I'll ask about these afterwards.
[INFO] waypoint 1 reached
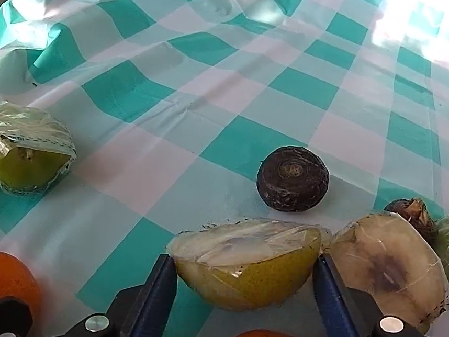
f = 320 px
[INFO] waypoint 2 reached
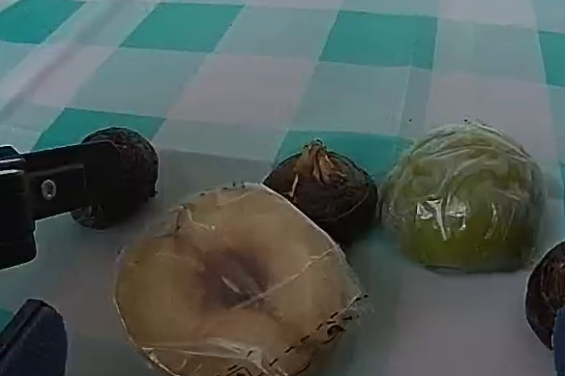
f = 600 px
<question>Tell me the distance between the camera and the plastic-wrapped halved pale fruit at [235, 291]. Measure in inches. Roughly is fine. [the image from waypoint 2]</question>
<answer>6</answer>
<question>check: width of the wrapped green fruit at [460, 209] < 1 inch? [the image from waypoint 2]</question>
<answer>No</answer>
